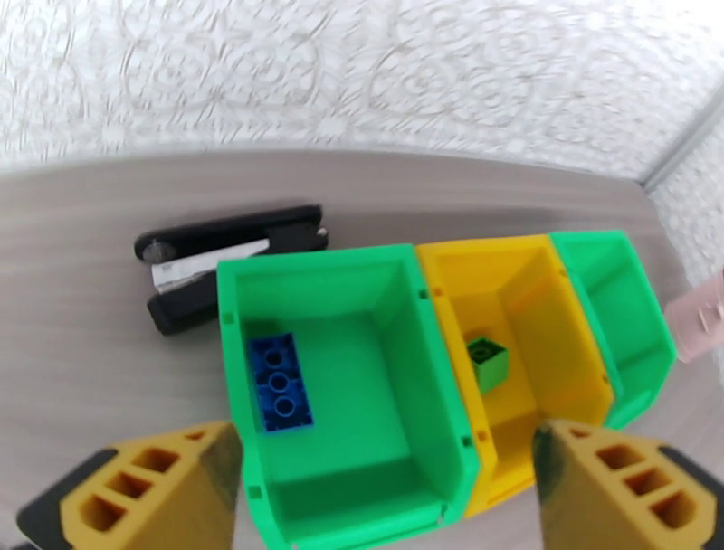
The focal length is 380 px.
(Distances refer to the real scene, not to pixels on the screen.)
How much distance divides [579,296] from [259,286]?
22.6cm

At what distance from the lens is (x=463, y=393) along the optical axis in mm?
196

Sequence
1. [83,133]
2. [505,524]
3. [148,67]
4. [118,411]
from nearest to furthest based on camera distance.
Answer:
[118,411], [505,524], [148,67], [83,133]

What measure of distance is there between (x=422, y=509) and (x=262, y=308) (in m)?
0.163

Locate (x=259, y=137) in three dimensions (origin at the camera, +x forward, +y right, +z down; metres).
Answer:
(0.367, -0.127, -0.131)

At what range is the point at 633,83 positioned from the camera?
1.219ft

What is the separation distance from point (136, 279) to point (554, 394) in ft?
1.139

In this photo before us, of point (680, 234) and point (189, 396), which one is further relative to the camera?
point (680, 234)

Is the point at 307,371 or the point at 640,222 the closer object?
the point at 307,371

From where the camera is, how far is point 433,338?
0.687 ft

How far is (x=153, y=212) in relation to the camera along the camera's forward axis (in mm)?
281

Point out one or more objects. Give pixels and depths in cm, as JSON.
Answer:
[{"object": "blue lego", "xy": [276, 394], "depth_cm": 22.2}]

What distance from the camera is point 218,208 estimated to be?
0.987 feet

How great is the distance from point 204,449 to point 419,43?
350 millimetres

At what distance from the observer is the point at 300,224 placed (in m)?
0.284

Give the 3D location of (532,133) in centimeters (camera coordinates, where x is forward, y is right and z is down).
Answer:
(44.3, 19.9, -16.9)

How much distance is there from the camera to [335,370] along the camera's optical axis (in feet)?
0.855

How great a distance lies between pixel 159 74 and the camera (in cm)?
26.5
